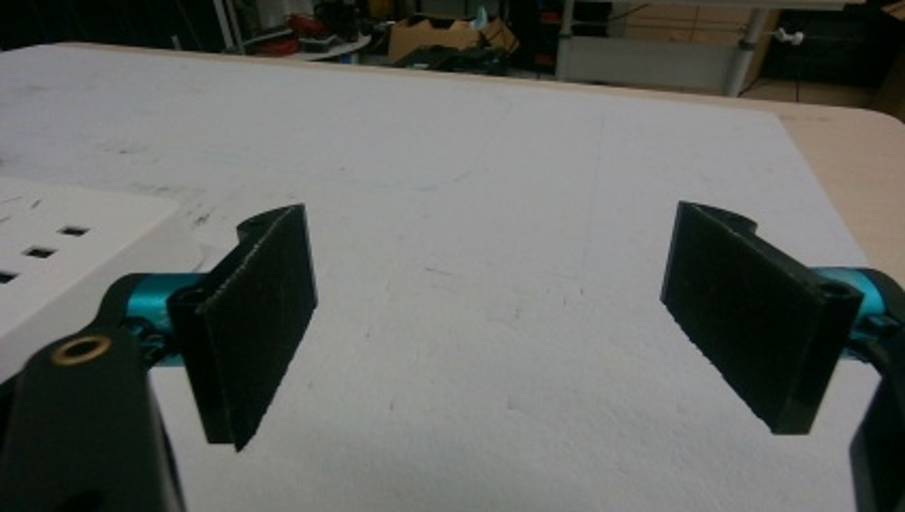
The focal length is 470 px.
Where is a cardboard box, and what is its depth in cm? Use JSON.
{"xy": [423, 30], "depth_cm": 240.7}
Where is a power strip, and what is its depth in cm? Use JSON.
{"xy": [84, 237], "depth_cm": 17.2}
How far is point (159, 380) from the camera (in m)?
0.157
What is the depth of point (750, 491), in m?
0.126
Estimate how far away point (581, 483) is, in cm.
12.9
